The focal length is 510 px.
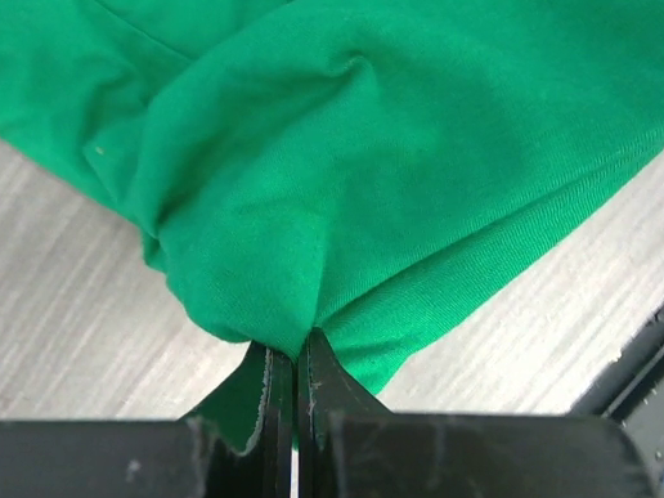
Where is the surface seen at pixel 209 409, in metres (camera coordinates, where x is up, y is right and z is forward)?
(-0.027, -0.020, 0.082)

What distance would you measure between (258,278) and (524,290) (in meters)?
0.205

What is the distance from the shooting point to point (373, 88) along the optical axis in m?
0.166

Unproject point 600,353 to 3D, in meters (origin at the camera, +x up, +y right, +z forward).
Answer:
(-0.064, 0.165, 0.316)

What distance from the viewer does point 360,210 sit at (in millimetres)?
151

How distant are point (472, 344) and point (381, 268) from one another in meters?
0.171

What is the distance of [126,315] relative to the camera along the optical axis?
0.240 meters

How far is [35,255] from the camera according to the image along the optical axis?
22.4cm

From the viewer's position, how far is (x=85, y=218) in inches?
8.91

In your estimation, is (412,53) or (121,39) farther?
(121,39)

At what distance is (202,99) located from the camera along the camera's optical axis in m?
0.190

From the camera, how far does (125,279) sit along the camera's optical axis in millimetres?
237

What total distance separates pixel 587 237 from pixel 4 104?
30.0cm

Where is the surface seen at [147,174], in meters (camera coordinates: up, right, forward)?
(0.030, -0.075, 0.202)

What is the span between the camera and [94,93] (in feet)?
0.698

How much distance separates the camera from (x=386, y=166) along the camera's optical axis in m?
0.155

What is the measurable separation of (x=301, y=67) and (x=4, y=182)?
14.3cm

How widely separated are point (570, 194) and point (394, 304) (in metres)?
0.055

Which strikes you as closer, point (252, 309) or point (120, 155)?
point (252, 309)

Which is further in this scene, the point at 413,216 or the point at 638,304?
the point at 638,304

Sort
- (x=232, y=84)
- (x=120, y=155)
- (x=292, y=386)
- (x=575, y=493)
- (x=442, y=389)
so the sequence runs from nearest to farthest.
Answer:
(x=575, y=493) → (x=292, y=386) → (x=232, y=84) → (x=120, y=155) → (x=442, y=389)

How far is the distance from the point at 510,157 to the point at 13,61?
19.6 cm

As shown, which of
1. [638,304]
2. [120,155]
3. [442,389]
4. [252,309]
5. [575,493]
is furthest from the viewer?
[638,304]
